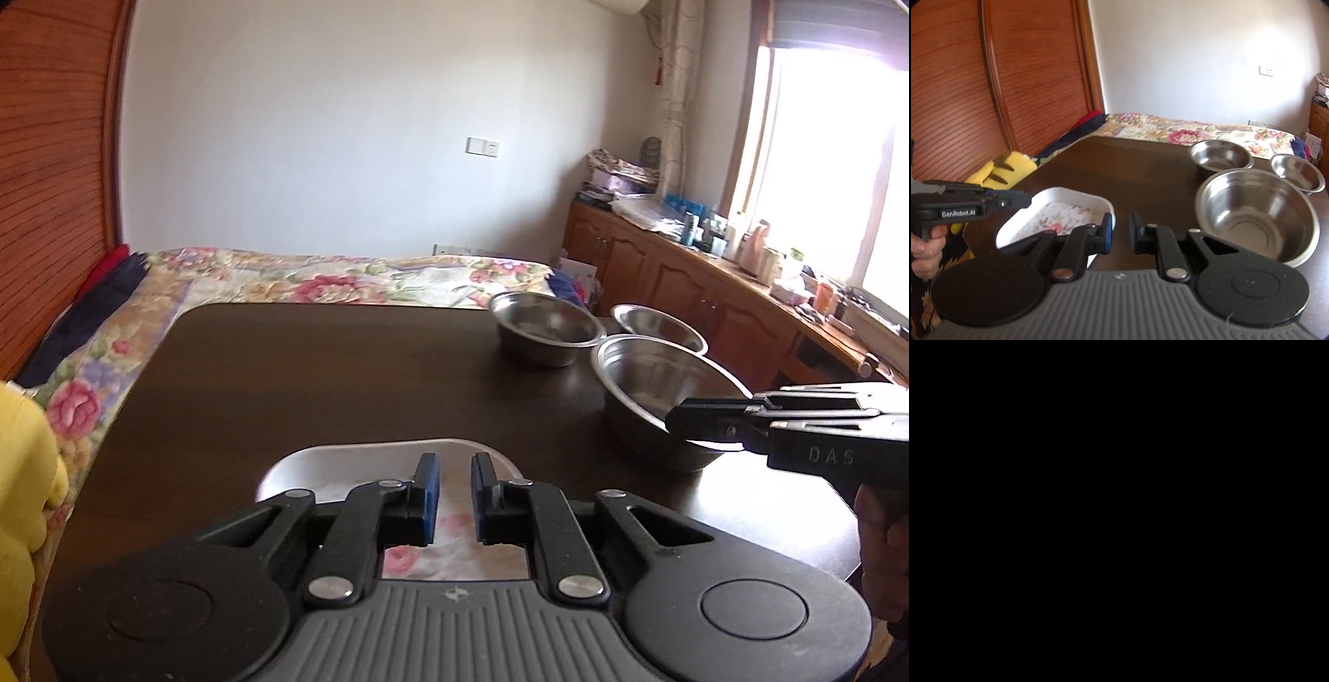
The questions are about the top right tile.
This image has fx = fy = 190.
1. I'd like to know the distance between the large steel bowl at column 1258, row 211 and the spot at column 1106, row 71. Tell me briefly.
roughly 94 inches
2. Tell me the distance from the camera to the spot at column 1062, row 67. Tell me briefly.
That's 42 inches.
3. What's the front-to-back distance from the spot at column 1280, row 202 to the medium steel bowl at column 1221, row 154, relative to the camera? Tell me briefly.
Roughly 6 inches.
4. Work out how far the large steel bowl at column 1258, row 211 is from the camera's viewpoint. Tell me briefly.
10 inches or so.
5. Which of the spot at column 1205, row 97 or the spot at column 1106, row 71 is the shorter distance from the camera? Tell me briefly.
The spot at column 1205, row 97 is nearer the lens.
